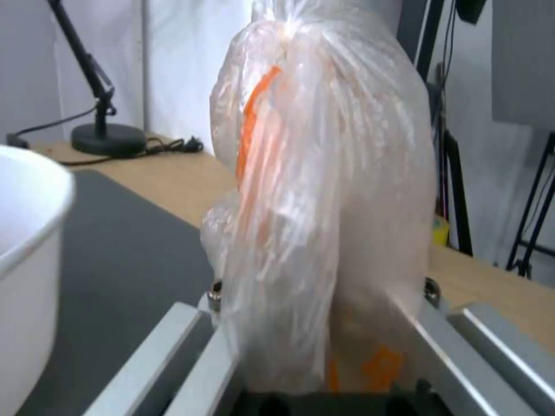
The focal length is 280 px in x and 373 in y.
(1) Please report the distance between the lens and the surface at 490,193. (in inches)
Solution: 86.4
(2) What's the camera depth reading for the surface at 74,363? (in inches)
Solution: 8.0
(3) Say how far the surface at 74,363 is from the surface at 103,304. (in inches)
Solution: 2.1
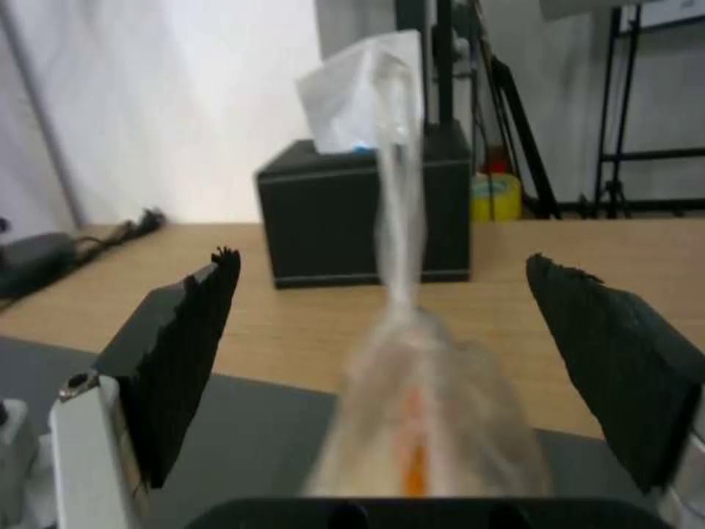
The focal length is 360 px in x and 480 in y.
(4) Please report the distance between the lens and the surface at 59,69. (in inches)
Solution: 23.0
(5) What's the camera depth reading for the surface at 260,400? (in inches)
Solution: 9.9
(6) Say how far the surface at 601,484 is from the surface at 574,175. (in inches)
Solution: 100.6
